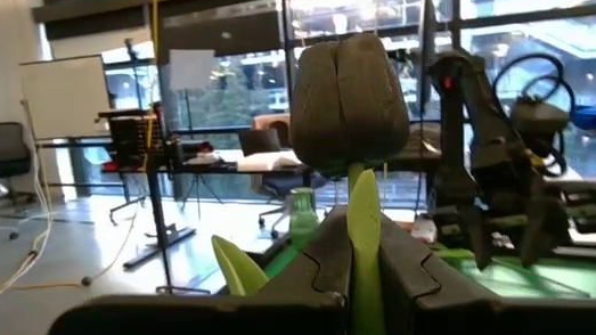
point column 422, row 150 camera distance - 1119 mm
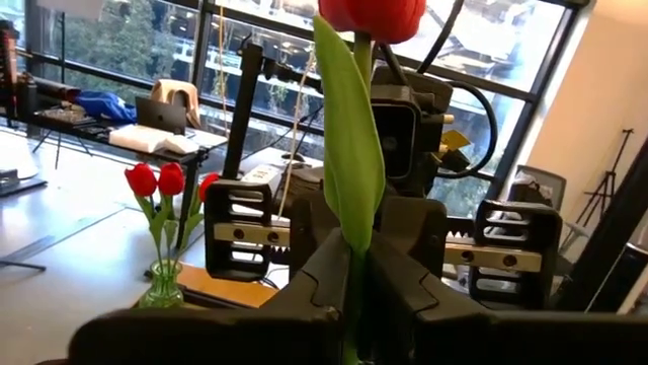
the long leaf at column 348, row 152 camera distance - 91 mm
